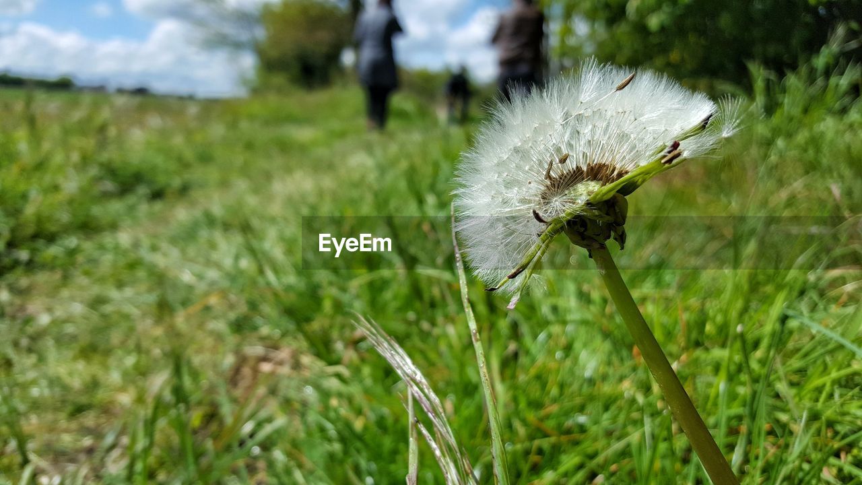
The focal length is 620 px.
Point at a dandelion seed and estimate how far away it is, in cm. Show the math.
Location: (572, 159)
Edges: (458, 231), (690, 91)
Apparent size = sqrt((690 - 458)**2 + (231 - 91)**2) = 271 px
Real size ~ 4.7 cm
Depth = focal length * real size / apparent size = 620 * 4.7 / 271 = 10.8 cm
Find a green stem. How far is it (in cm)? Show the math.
Location: (483, 371)
Edges: (452, 208), (504, 482)
Apparent size = sqrt((504 - 452)**2 + (482 - 208)**2) = 279 px
Real size ~ 4.7 cm
Depth = focal length * real size / apparent size = 620 * 4.7 / 279 = 10.4 cm
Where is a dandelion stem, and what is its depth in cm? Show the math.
Location: (664, 374)
Edges: (594, 249), (726, 484)
Apparent size = sqrt((726 - 594)**2 + (484 - 249)**2) = 270 px
Real size ~ 4.0 cm
Depth = focal length * real size / apparent size = 620 * 4.0 / 270 = 9.2 cm
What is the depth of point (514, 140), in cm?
11.0
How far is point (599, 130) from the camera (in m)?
0.10
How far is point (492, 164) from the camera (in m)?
0.11
